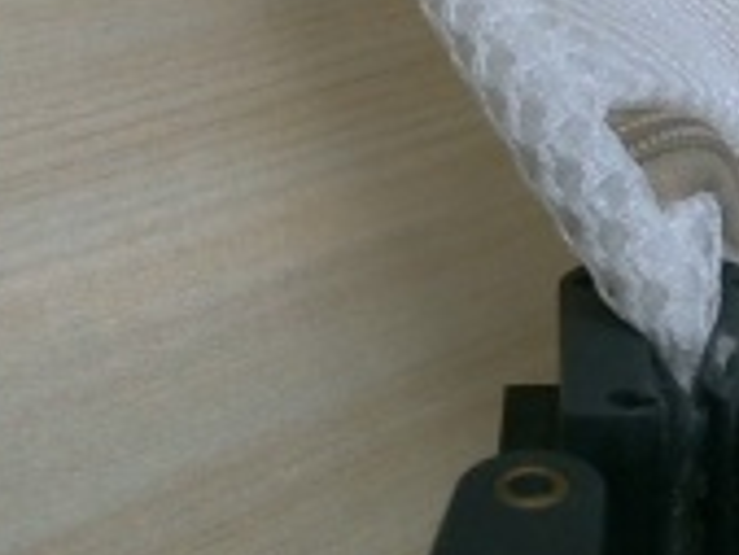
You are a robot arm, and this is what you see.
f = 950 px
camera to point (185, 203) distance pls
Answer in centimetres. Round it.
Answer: 13 centimeters
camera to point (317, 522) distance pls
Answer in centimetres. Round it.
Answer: 12 centimeters
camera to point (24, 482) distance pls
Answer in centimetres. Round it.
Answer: 12 centimeters
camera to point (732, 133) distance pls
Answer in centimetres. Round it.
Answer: 12 centimeters
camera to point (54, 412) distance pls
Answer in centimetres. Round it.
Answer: 12 centimeters
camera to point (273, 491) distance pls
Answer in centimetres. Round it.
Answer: 12 centimeters
